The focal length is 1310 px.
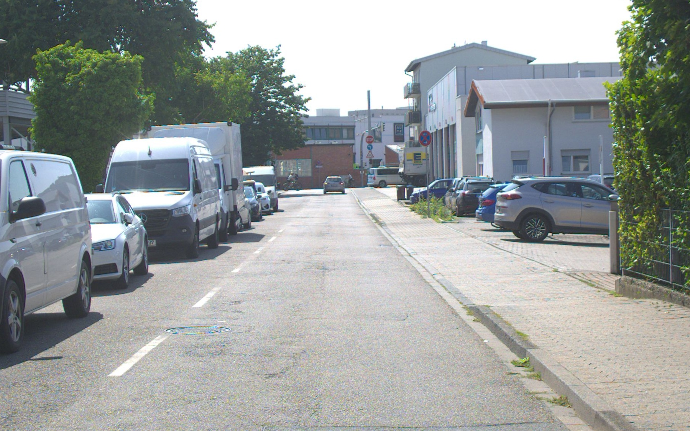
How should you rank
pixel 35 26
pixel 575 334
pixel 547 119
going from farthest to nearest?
pixel 547 119, pixel 35 26, pixel 575 334

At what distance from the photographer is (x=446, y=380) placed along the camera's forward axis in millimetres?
10234

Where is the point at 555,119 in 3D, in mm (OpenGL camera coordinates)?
(11419, 5182, -71274)

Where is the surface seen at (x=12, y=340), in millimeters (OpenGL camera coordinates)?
(-3026, -1125, -11935)

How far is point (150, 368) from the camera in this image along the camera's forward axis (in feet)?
36.3

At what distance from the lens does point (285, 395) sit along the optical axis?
374 inches

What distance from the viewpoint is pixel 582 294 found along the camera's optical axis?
17534 millimetres

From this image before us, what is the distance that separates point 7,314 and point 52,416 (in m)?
3.10

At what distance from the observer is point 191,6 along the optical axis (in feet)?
168

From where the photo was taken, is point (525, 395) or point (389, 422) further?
point (525, 395)

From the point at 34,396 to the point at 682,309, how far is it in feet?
23.7

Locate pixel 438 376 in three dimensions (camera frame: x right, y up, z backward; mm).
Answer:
(755, -1292, -10653)

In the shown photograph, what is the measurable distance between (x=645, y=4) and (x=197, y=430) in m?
8.45

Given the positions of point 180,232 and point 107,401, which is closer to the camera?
point 107,401

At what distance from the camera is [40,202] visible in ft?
41.2

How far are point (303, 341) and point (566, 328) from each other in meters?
2.59

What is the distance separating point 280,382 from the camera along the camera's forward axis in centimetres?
1010

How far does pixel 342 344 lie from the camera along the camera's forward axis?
12.6 m

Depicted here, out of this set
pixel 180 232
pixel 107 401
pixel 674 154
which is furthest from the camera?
pixel 180 232

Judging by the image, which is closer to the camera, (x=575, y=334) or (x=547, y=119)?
(x=575, y=334)

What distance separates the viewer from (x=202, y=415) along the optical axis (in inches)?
344

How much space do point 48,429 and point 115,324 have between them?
652 cm

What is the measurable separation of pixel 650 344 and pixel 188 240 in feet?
53.2
